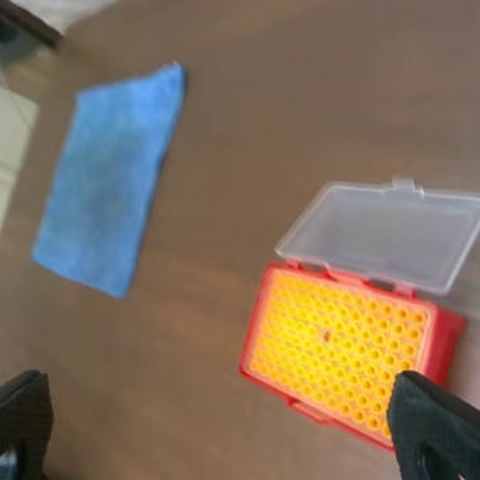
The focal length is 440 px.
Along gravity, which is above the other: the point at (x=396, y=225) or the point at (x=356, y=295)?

point at (x=356, y=295)

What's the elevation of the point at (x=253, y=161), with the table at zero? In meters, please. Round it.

0.00

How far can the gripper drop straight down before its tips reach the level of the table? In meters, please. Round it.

0.23

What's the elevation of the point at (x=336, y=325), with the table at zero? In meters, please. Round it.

0.06

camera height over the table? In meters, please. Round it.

0.31

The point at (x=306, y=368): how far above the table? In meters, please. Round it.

0.06

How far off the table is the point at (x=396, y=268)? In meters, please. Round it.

0.05

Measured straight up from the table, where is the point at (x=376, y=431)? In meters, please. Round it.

0.06

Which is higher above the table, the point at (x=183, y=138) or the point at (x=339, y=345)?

point at (x=339, y=345)

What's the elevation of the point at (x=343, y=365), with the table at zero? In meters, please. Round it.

0.06

